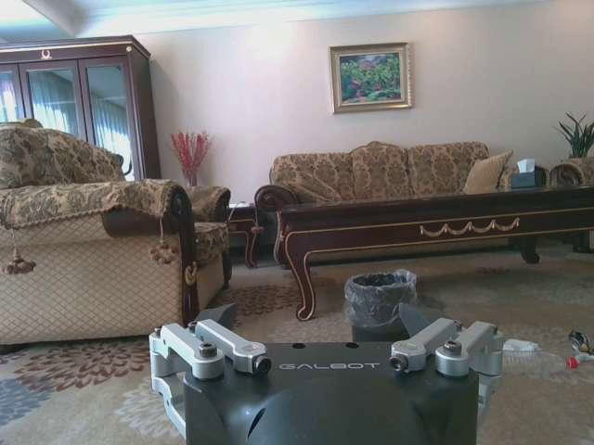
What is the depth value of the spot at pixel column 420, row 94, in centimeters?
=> 358 centimeters
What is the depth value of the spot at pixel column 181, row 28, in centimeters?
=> 349 centimeters
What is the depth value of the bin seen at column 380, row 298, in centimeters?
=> 111 centimeters
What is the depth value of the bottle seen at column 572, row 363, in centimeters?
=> 102 centimeters
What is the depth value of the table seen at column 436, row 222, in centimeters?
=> 159 centimeters
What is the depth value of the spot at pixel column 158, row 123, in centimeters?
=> 356 centimeters
